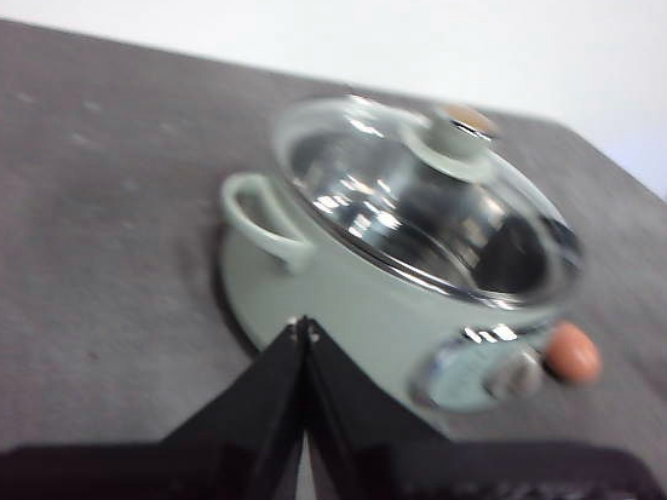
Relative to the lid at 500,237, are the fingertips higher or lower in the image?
The fingertips are lower in the image.
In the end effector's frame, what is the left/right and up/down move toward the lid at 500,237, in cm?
Shift 16.8 cm right and 10.1 cm down.
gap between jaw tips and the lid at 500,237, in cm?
I'd put it at 37.5 cm.
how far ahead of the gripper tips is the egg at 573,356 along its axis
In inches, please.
Something like 11.7 in.
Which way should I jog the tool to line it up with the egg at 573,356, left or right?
The egg at 573,356? right.
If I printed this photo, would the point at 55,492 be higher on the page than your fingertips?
No.
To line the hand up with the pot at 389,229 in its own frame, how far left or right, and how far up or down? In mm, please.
The alignment correction needed for the pot at 389,229 in gripper coordinates is 79 mm right and 108 mm down.
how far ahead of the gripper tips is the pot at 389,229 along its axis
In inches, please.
14.1 in more.
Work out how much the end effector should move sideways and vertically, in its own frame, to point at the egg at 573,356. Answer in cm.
Move the gripper 23.5 cm right and 20.3 cm down.
